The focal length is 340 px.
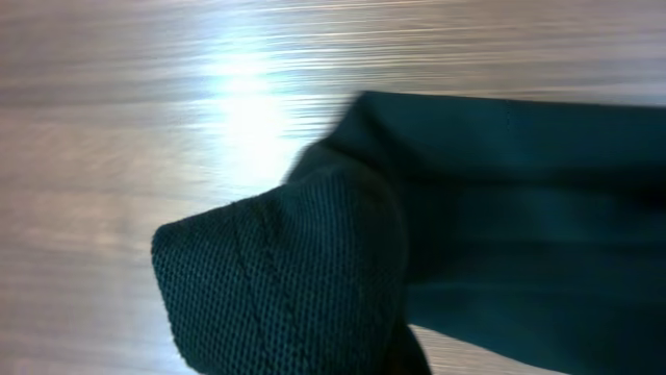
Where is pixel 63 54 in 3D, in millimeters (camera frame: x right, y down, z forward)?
(-188, -93, 233)

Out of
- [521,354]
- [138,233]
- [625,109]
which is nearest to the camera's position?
[625,109]

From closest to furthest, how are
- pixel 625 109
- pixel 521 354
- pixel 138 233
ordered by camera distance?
pixel 625 109, pixel 521 354, pixel 138 233

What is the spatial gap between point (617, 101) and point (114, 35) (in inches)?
12.33

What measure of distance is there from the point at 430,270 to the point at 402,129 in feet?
0.285

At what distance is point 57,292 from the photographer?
0.282 metres

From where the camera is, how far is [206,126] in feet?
0.749

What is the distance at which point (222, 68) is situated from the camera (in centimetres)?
21.8

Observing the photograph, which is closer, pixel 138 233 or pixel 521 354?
pixel 521 354

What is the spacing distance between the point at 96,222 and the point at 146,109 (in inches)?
3.98

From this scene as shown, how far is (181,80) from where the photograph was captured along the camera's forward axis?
224 millimetres

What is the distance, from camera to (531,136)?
187 mm

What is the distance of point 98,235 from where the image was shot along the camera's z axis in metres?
0.262

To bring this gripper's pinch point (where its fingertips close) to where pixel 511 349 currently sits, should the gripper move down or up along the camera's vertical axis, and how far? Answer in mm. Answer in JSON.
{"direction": "down", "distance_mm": 71}

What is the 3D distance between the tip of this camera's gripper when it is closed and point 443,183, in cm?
13.2

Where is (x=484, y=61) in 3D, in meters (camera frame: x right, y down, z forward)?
(0.087, -0.073, 0.194)

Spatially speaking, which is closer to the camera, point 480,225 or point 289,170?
point 480,225

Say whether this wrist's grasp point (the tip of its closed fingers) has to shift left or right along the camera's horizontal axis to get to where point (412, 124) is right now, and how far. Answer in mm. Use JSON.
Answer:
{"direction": "right", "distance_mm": 47}

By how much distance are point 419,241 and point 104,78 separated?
0.784 feet

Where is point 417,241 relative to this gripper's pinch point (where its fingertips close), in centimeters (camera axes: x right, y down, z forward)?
(5.2, -0.2, 11.0)

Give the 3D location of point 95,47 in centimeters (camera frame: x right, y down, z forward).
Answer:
(-16.3, -9.6, 22.8)

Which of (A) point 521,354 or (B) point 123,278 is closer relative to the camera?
(A) point 521,354

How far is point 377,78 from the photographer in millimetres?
205

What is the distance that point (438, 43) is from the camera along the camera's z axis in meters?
0.195

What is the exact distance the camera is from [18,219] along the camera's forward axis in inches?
10.67

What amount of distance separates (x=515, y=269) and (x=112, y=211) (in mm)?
284

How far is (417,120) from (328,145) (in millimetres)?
57
